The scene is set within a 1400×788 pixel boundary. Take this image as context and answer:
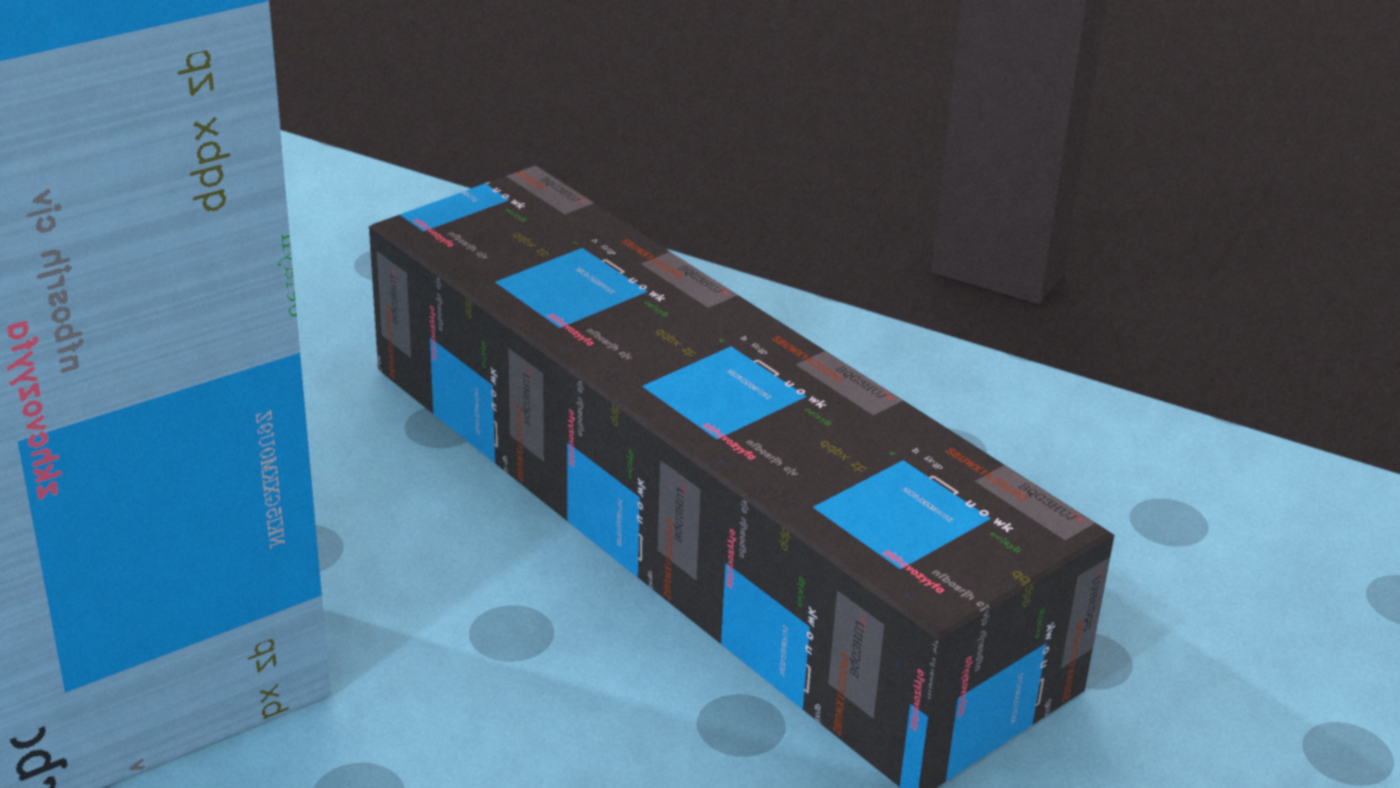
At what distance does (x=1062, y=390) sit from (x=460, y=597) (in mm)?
158

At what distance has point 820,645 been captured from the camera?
1.253 ft

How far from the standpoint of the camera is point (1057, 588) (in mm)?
374

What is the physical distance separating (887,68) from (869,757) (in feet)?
7.63

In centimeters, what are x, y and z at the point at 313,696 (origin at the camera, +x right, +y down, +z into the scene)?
(-7.3, 5.7, 39.1)

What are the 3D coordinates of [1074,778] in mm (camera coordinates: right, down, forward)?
(70, 72, 383)

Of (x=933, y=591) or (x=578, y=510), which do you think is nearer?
(x=933, y=591)

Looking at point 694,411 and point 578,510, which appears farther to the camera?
point 578,510

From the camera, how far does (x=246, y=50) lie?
1.031 ft

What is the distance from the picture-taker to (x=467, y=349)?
0.45 meters

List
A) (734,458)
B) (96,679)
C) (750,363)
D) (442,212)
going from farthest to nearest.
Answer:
(442,212)
(750,363)
(734,458)
(96,679)

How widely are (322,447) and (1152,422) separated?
0.19 m

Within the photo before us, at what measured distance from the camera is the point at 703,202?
234.1cm

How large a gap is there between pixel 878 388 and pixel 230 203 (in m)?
0.14

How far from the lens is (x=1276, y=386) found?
2073 mm

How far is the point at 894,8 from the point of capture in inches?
110.30

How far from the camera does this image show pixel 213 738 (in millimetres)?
381
